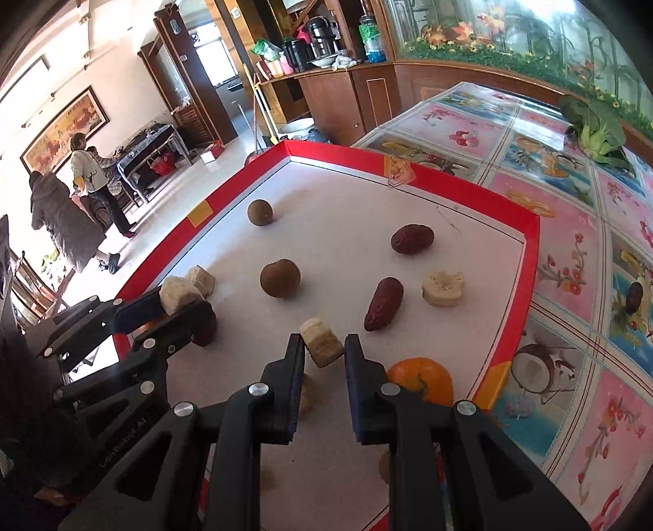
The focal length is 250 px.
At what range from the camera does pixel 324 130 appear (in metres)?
1.47

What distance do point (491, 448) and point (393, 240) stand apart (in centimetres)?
12.9

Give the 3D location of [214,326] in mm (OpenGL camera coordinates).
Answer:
(-72, -33, -151)

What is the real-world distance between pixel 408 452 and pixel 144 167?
412.1cm

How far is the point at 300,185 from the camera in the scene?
0.23 metres

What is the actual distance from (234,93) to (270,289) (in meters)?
4.23

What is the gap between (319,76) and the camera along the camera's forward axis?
1.09 meters

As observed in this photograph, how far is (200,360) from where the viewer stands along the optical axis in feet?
0.48

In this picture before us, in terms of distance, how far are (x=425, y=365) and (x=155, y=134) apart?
3.74m

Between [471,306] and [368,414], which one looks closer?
[368,414]

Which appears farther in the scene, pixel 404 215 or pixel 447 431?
pixel 404 215

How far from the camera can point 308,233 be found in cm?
18.8

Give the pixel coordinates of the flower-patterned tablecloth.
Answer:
[530, 135]

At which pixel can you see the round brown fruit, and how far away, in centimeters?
(280,279), 14.6 centimeters

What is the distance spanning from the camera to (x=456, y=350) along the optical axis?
11.5 cm

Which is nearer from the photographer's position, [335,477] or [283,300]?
[335,477]

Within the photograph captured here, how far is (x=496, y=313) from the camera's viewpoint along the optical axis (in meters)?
0.12

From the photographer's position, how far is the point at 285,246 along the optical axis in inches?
7.34

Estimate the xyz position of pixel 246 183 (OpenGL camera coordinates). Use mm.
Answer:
(-79, 95, -237)
